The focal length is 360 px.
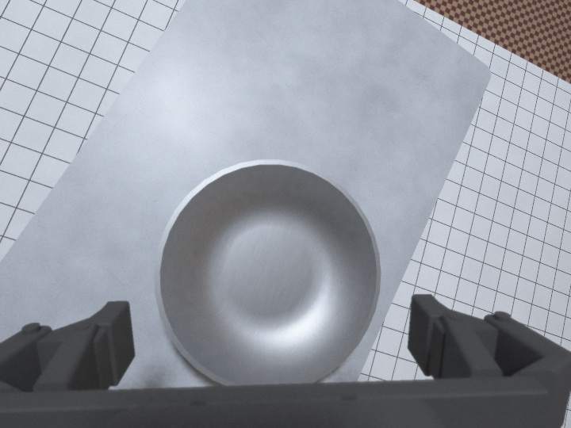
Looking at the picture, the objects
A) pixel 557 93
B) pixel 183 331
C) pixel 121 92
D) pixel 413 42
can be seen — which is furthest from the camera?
pixel 557 93

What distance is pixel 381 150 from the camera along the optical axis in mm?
266

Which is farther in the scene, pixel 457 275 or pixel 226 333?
pixel 457 275

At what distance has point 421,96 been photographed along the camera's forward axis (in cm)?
28.0

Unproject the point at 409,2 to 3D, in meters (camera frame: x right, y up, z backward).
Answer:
(0.100, 0.171, -0.287)

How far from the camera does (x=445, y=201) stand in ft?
0.904

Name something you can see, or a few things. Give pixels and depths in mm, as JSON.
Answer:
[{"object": "bowl", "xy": [267, 274], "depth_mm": 232}]

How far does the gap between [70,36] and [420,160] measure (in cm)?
25.4

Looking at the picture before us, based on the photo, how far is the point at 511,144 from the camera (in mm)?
297

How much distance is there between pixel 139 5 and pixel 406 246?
24.8 centimetres

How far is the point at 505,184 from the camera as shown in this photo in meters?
0.291

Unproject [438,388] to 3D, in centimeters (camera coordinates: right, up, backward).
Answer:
(3.6, -4.1, -8.3)

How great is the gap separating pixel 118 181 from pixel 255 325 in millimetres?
125

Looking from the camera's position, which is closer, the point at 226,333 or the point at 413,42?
the point at 226,333

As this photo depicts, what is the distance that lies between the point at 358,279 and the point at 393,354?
0.219ft

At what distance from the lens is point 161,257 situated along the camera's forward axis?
0.644ft

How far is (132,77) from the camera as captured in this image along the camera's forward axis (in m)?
0.228

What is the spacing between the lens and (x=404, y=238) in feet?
0.862
